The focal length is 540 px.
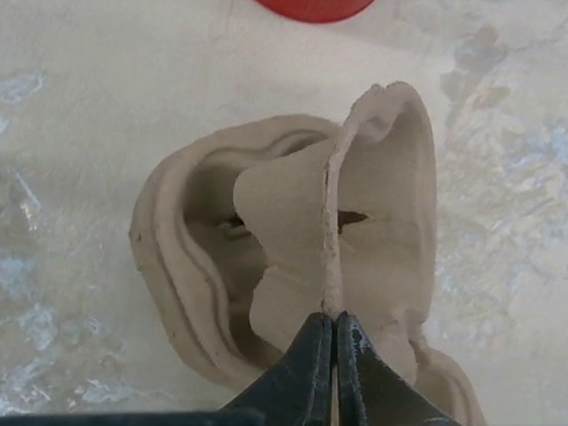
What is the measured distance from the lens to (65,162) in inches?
11.02

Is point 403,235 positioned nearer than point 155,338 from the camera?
Yes

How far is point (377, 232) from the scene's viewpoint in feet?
0.63

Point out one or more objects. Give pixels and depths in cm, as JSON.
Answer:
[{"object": "brown moulded-pulp cup carrier", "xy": [289, 242], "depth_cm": 17.1}]

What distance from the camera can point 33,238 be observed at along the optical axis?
10.71 inches

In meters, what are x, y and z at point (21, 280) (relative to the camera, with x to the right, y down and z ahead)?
(-0.126, 0.033, 0.268)

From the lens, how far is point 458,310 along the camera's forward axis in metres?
0.31

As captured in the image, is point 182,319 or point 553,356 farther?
point 553,356

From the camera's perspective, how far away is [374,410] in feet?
0.25

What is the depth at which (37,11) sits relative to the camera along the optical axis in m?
0.29

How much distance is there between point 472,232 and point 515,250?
0.106ft

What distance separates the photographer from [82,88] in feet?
0.94

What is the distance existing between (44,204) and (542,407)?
0.31 meters

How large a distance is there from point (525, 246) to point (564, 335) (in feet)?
0.21

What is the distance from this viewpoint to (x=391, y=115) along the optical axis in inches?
6.71

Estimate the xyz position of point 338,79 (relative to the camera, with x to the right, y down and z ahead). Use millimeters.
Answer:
(32, -77, 314)

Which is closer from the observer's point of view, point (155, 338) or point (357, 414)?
point (357, 414)

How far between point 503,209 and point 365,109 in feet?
0.65
